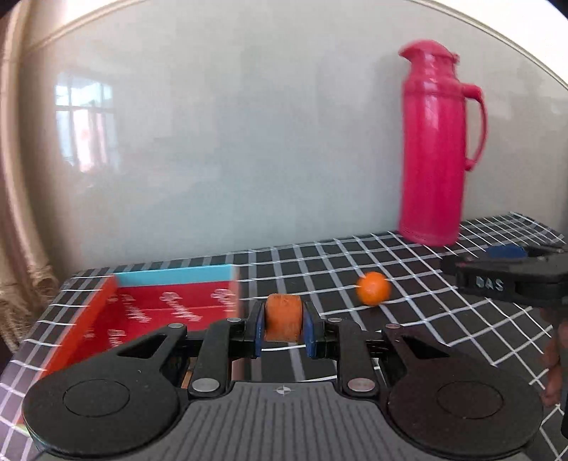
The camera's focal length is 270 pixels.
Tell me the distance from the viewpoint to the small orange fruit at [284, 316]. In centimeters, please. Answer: around 13.2 centimeters
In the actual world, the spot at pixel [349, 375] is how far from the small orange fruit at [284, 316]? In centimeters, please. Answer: around 6.9 centimeters
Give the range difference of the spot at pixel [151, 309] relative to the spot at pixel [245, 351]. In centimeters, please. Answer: around 22.5 centimeters
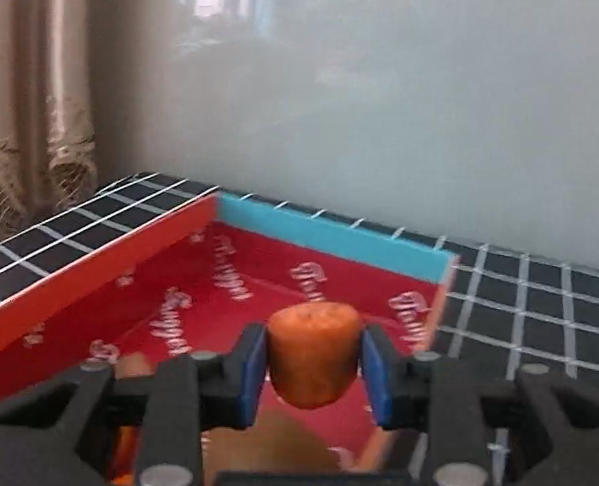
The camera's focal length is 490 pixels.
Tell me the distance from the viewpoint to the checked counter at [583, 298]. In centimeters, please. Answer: around 36.4 centimeters
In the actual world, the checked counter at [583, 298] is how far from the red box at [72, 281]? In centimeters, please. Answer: around 37.3 centimeters
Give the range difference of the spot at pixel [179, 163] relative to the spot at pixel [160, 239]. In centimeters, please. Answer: around 30.3 centimeters
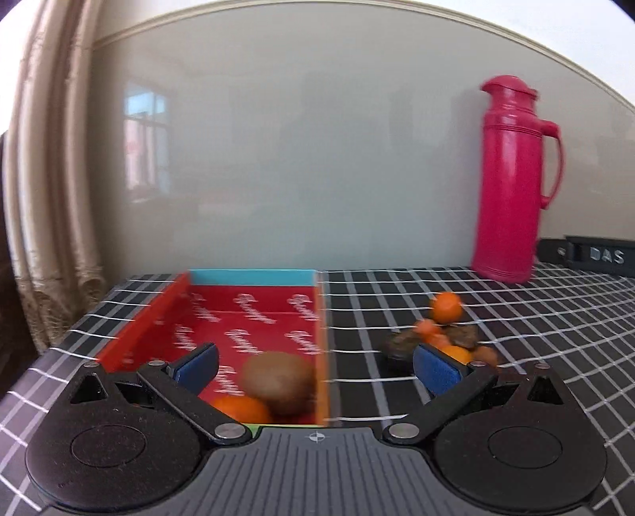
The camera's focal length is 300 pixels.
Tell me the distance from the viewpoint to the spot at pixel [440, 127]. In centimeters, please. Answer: around 49.4 centimeters
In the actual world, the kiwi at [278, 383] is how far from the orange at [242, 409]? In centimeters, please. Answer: around 3.2 centimeters
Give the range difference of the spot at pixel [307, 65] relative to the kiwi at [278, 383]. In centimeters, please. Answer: around 25.5 centimeters
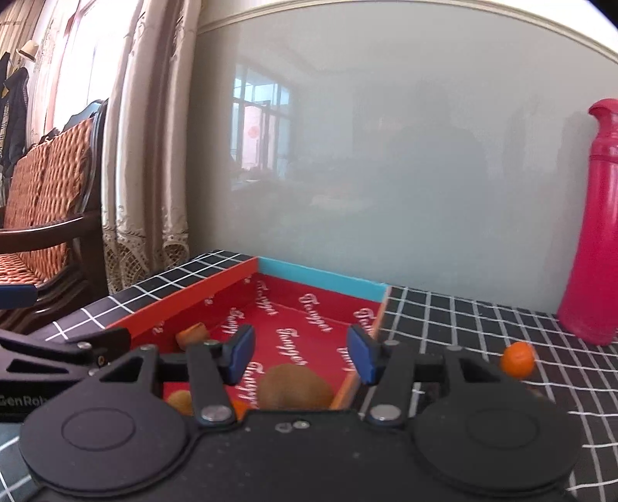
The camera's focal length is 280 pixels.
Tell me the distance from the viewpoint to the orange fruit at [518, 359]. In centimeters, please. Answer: around 21.7 centimeters
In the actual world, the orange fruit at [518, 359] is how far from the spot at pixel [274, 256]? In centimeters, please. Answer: around 48.3 centimeters
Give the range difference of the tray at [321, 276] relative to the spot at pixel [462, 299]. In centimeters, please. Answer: around -8.0 centimeters
